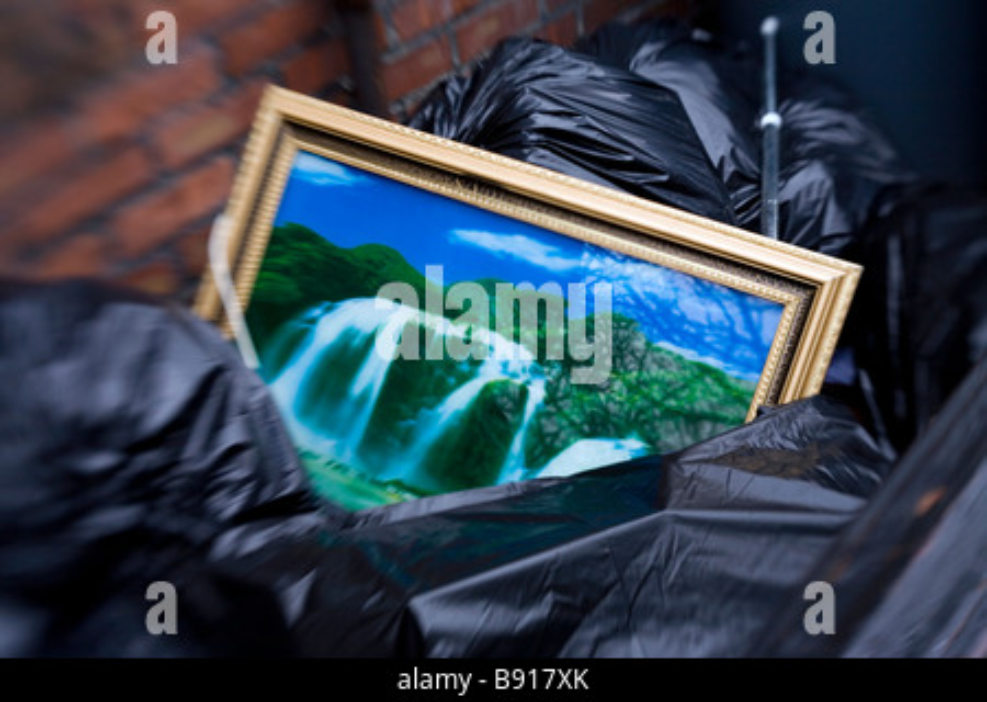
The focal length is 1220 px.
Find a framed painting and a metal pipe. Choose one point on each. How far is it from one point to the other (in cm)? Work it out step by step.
Framed painting: pixel (498, 312), depth ~ 125.1 cm
Metal pipe: pixel (770, 132), depth ~ 141.0 cm
Gap across the image ~ 38.1 cm
Depth gap = 141.0 - 125.1 = 15.9 cm
Distance = sqrt(gap across the image**2 + depth gap**2) = sqrt(38.1**2 + 15.9**2) = 41.3 cm
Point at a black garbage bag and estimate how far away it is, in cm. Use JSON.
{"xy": [584, 556], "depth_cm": 98.1}
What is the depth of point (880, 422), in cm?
121.1
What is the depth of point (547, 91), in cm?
132.1
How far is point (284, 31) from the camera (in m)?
1.359
